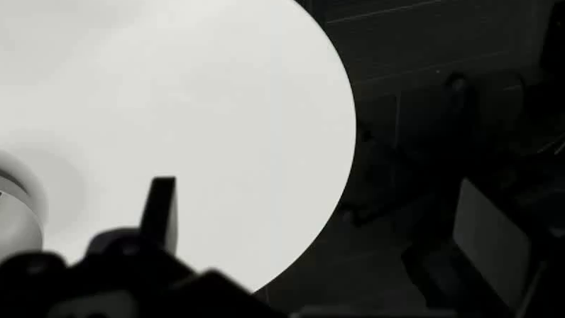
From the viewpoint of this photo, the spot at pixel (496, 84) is 1.8 meters away.
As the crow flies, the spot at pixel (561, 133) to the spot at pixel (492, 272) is 1.9 meters.
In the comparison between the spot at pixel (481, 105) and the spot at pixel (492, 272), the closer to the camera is the spot at pixel (492, 272).
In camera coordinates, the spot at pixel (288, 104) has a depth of 0.7 meters.
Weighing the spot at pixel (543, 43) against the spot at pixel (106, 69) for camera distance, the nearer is the spot at pixel (106, 69).
